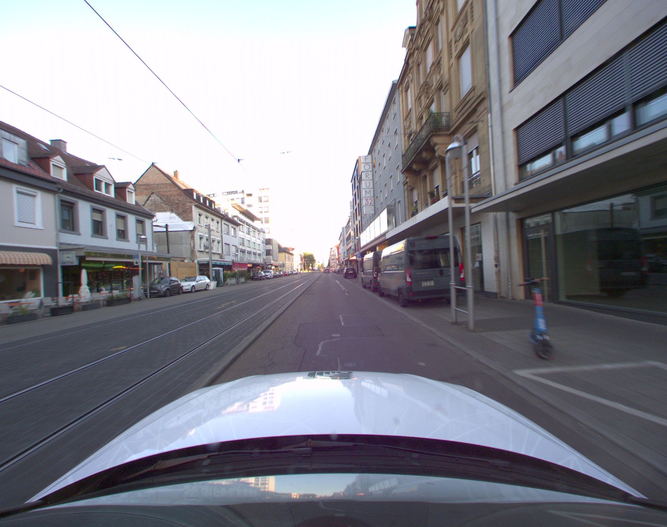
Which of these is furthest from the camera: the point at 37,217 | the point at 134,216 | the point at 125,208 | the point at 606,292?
the point at 134,216

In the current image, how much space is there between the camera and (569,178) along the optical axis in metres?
6.13

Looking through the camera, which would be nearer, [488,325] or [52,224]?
[488,325]

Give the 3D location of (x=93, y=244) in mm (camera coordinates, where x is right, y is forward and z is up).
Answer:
(-17027, 19072, 1349)

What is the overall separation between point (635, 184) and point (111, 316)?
16.4 metres

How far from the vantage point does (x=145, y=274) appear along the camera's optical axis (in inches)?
995

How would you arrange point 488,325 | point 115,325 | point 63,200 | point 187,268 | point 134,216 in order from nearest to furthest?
point 488,325 < point 115,325 < point 63,200 < point 134,216 < point 187,268

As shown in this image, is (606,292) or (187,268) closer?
(606,292)

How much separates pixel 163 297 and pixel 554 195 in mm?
22498

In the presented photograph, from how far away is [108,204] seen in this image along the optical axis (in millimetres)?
20437

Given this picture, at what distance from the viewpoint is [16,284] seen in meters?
16.0

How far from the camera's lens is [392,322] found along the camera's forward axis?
7585mm

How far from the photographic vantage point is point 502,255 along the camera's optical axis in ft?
34.8

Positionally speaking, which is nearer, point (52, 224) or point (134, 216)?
point (52, 224)

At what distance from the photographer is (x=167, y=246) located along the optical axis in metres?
33.8

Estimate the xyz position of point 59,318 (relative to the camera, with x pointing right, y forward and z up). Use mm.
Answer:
(-11436, 11150, -2278)

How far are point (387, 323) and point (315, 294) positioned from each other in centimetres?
920

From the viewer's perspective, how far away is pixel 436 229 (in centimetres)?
1628

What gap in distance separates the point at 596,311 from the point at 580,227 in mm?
4072

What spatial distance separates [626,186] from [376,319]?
6.36 meters

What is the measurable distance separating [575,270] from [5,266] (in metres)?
28.8

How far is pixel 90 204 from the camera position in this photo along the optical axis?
18999 millimetres

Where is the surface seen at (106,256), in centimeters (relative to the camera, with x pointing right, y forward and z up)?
(-1533, 1815, 44)
